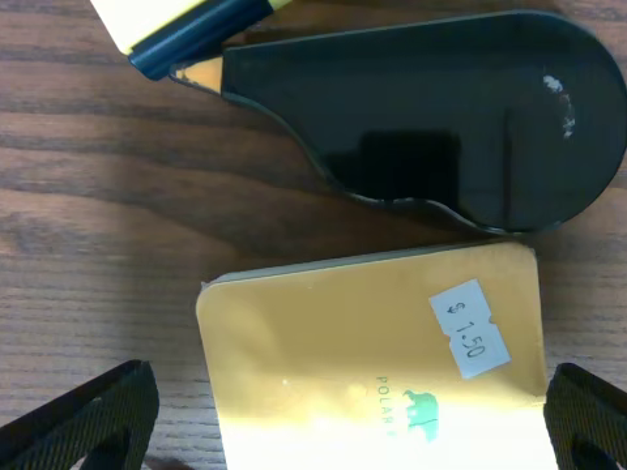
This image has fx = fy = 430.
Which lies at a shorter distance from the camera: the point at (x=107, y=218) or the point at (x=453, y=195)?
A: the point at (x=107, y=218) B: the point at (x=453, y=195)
B
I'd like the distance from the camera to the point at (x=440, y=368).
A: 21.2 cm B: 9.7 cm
B
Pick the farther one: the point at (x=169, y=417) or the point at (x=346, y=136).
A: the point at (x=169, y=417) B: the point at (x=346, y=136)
A
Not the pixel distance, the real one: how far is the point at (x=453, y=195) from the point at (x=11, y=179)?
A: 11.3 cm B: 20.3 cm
A
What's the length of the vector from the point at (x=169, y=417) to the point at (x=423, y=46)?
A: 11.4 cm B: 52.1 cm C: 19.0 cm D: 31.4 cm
A
